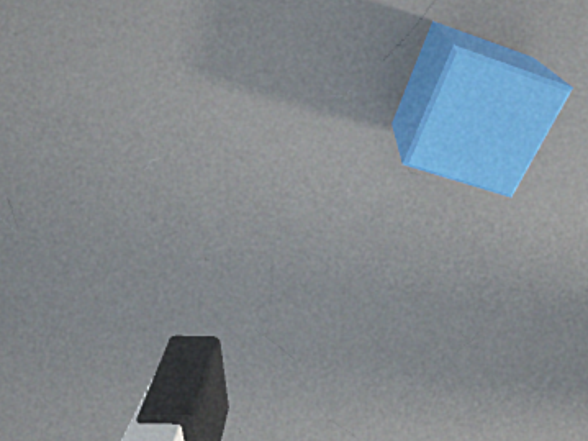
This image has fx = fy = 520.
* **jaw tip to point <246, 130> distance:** 148 mm.
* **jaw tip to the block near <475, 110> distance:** 97 mm.
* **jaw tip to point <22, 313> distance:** 249 mm.
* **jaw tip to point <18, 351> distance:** 267 mm.
